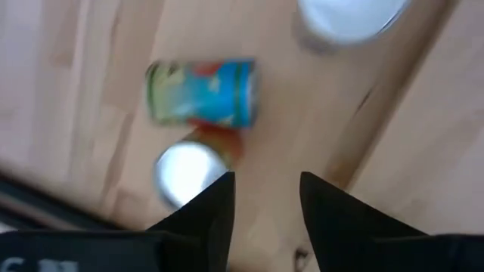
The distance separating the upright orange can at (185, 170) from the fingertips is 0.107 m.
